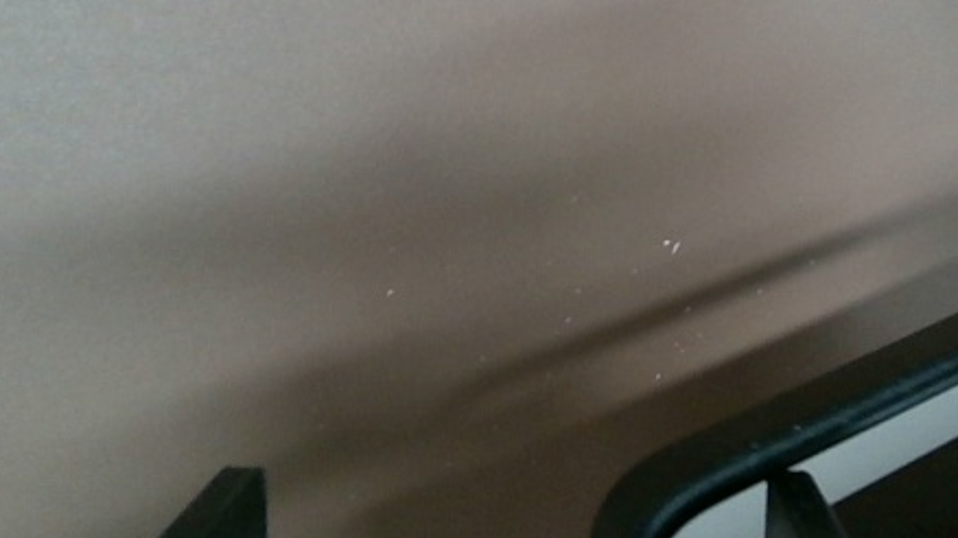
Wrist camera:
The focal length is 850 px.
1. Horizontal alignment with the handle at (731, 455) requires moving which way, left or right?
right
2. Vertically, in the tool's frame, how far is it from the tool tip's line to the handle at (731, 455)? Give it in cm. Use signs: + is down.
-1.0
